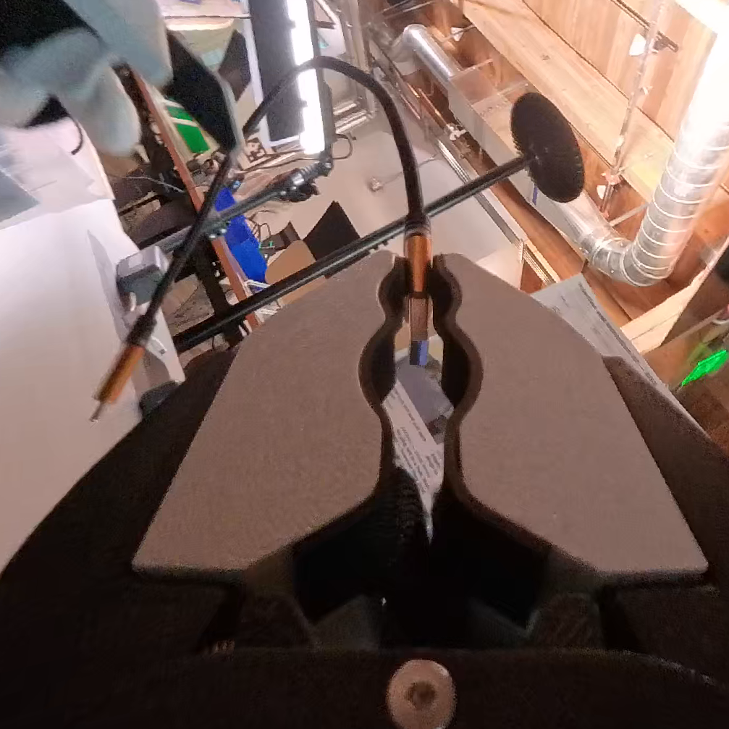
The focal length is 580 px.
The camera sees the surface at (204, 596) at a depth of 6.7 centimetres.
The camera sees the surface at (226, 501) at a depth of 7.6 centimetres.
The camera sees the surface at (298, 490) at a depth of 7.6 centimetres.
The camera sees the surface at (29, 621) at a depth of 6.6 centimetres.
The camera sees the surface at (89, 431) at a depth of 55.3 centimetres.
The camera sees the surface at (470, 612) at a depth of 12.8 centimetres.
